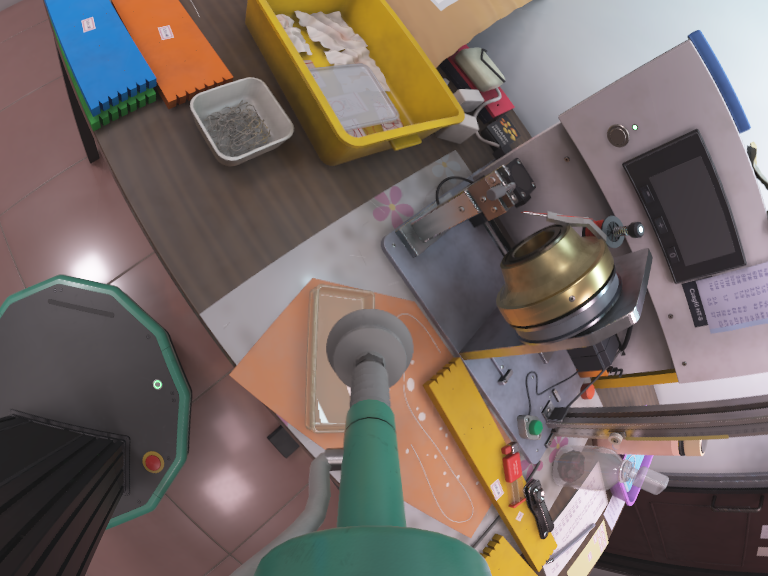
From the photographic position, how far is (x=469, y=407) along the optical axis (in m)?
0.369

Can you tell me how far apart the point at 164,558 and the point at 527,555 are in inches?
37.86

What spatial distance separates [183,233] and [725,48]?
69.8 centimetres

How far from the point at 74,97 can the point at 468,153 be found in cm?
89.1

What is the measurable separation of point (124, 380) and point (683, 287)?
91.9 centimetres

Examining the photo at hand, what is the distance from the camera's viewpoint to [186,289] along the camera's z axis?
0.897 ft

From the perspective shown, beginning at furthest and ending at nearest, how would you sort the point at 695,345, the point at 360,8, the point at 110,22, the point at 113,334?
1. the point at 113,334
2. the point at 360,8
3. the point at 695,345
4. the point at 110,22

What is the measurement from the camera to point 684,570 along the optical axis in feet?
2.785

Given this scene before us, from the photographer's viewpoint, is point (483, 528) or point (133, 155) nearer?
point (133, 155)

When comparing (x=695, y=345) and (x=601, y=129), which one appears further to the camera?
(x=695, y=345)

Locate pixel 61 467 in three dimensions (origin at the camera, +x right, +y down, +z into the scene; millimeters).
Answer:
(-436, 243, 322)

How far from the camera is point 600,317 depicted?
0.253 metres

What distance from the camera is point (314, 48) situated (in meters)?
0.387

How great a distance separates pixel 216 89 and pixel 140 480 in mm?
732

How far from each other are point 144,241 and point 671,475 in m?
1.646

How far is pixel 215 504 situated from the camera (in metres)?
0.833

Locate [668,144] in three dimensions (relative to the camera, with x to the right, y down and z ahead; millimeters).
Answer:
(254, -128, 244)

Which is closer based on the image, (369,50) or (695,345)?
(695,345)

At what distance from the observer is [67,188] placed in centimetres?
78.5

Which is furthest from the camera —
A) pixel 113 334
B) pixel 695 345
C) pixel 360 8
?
pixel 113 334

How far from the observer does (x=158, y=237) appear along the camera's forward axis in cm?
26.9

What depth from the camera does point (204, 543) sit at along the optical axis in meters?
0.783

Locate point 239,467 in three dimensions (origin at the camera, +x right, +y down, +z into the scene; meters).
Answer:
(-0.404, 0.502, 0.896)
